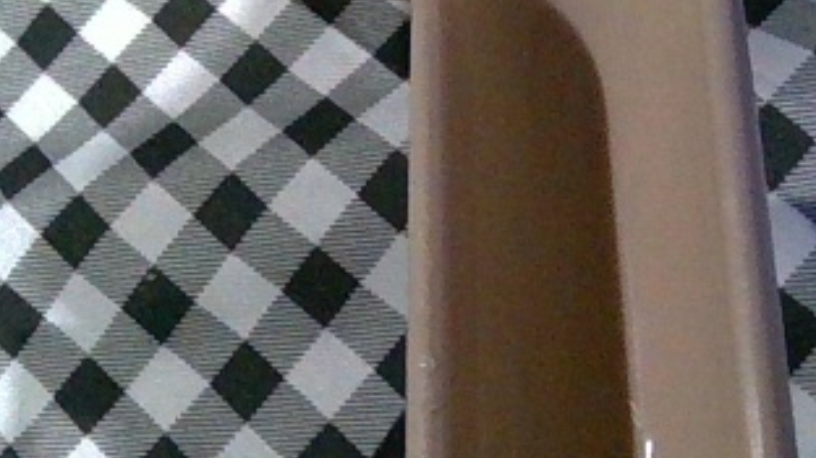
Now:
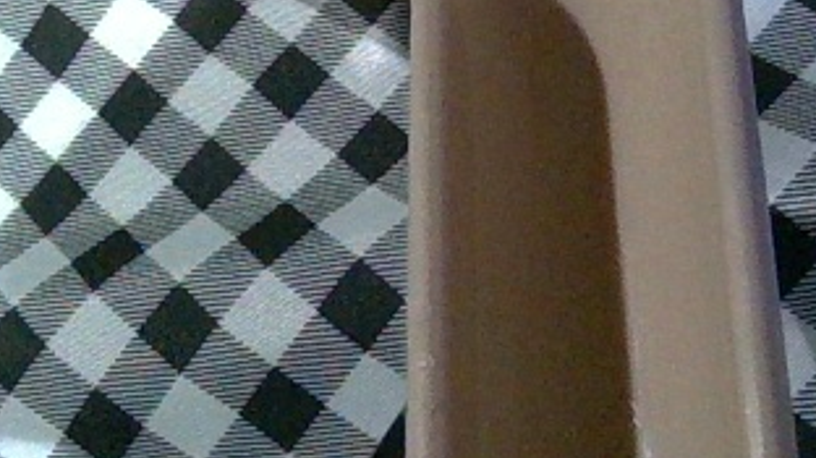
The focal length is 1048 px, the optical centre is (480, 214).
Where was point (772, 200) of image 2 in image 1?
[770, 102]
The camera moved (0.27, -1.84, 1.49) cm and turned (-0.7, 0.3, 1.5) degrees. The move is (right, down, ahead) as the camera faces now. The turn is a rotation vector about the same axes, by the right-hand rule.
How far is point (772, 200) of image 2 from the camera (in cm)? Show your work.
Same point in image 1: (770, 102)
Lens distortion: small
With the camera's turn undone = (770, 102) rotated by (0.7, -0.3, -1.5) degrees = (761, 82)
Parallax in y = 82 - 200 = -118 px
Pixels from centre = 82 - 214 = -132 px
Depth = (focal length · move down - pixels from centre · move ahead) / parallax = (1048 · (-1.84) - (-132) · 1.49) / (-118) = (-1928.32 - (-196.68)) / (-118) = -1731.64 / (-118) = 14.7 cm
